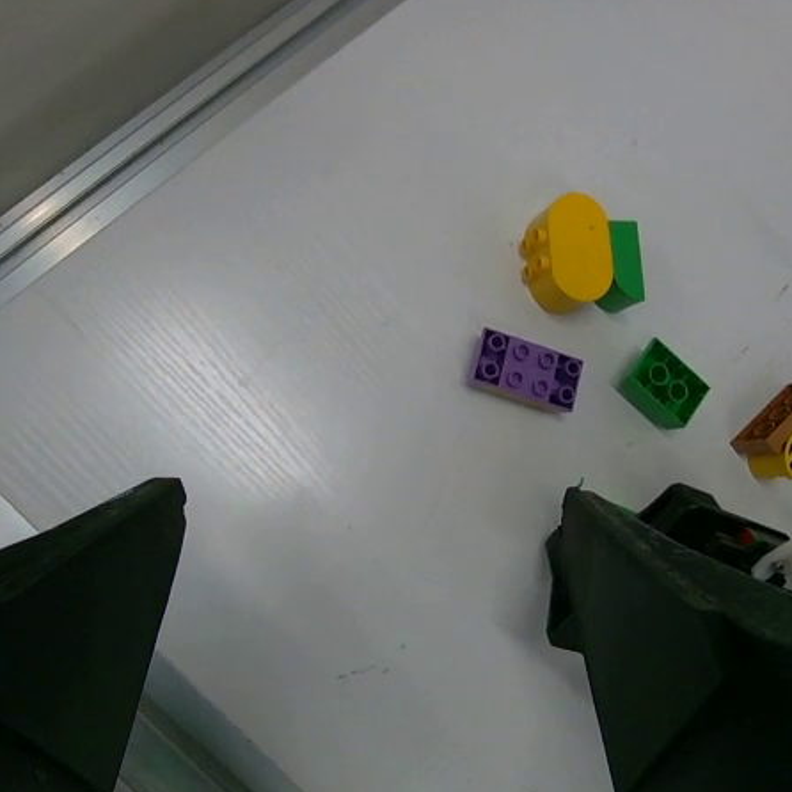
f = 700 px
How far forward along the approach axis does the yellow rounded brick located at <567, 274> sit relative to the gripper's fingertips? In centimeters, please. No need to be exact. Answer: around 23cm
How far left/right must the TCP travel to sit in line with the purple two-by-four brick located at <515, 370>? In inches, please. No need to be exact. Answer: 3in right
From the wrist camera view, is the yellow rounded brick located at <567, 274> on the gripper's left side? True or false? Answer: false
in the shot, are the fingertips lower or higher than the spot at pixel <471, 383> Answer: lower
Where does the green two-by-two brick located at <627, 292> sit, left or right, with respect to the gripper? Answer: right
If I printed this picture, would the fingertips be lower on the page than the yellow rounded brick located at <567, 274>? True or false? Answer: true
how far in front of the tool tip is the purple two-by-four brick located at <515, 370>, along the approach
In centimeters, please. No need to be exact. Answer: around 19cm
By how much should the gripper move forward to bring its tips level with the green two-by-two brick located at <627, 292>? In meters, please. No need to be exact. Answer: around 0.23m
